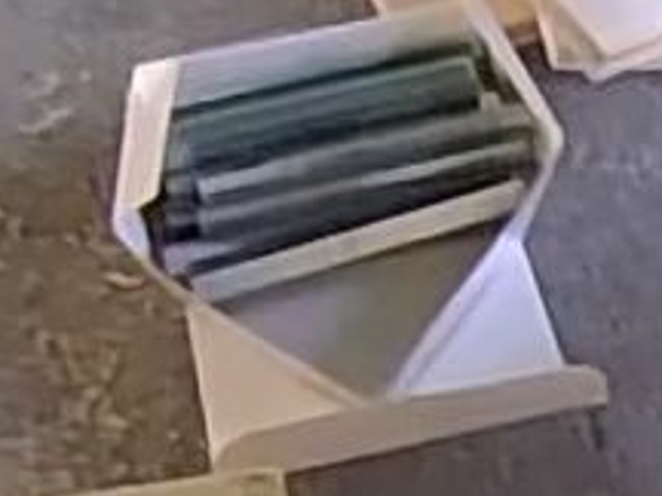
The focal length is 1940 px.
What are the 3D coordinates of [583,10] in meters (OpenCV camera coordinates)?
(0.089, -0.083, 0.677)

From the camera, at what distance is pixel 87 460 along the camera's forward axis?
0.652 metres

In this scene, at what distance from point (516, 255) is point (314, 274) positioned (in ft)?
0.234

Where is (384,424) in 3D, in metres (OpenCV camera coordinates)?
(0.016, 0.052, 0.576)

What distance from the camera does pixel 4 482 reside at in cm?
65.4

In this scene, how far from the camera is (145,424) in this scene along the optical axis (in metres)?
0.657

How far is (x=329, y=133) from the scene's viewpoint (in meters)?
0.656

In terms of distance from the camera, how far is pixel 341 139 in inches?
25.79

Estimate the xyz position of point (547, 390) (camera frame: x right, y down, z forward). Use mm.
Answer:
(65, 43, 583)

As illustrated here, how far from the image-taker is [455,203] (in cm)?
64.3

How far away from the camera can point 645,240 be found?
0.686 meters

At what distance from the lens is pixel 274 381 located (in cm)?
63.0

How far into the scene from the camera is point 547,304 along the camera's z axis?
26.35 inches

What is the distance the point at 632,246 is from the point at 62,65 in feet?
0.736
